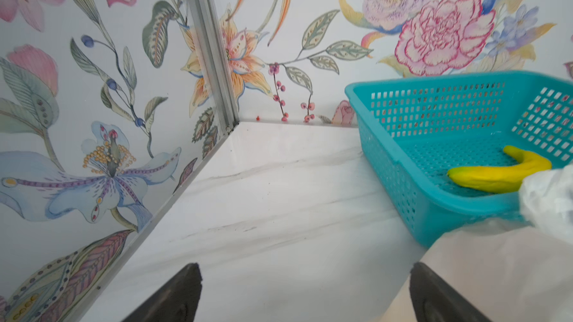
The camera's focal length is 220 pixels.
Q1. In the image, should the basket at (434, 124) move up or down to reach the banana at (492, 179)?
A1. down

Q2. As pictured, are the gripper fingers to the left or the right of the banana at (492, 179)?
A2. left

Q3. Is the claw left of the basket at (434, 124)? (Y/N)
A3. Y

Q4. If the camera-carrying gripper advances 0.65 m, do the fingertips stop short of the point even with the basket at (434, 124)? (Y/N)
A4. N

